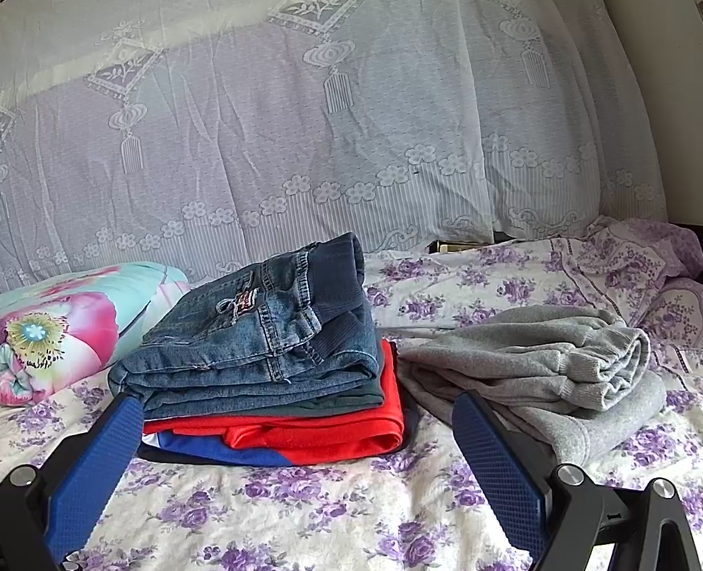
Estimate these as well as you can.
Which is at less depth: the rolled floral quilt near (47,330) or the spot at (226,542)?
The spot at (226,542).
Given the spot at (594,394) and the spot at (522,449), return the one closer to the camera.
The spot at (522,449).
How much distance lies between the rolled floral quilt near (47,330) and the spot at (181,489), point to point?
About 303 mm.
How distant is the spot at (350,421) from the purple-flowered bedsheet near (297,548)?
About 111 mm.
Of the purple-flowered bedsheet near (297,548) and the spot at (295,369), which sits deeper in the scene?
The spot at (295,369).
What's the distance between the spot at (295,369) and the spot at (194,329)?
About 124 mm.
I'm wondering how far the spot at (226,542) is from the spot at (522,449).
About 211 mm.
